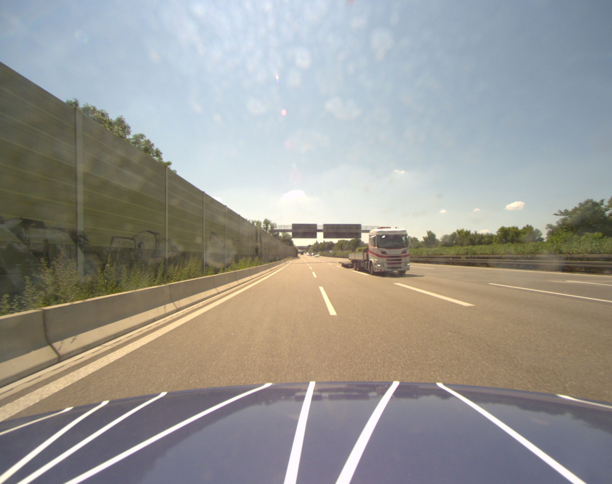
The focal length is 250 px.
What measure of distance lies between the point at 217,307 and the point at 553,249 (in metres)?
21.4

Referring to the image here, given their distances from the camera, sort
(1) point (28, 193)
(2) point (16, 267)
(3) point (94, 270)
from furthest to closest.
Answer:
1. (3) point (94, 270)
2. (1) point (28, 193)
3. (2) point (16, 267)

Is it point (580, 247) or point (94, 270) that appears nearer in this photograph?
point (94, 270)

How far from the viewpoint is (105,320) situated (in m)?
5.04

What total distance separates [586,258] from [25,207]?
24.5m

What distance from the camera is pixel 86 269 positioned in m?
6.58

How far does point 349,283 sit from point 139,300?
10.7 m

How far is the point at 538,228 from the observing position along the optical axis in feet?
138

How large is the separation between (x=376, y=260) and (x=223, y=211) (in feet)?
40.1

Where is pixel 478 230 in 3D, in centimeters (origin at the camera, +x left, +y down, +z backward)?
(-3886, -255, -5485)

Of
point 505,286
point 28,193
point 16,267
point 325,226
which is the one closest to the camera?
point 16,267

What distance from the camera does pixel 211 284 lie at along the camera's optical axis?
10.7 metres

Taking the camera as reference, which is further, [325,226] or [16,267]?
[325,226]

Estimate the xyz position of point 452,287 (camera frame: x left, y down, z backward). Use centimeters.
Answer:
(-692, 212, -1132)

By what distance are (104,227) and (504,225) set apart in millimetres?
59227

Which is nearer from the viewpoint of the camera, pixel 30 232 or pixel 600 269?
pixel 30 232

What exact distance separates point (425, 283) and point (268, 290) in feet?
27.1

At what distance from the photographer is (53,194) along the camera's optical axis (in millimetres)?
6176

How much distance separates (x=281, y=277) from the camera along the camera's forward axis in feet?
64.6

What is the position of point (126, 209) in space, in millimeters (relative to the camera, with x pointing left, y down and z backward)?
(5978, -1051, -8522)

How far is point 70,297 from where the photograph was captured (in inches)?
192

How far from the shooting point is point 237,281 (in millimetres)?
14458

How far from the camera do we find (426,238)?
75819 millimetres
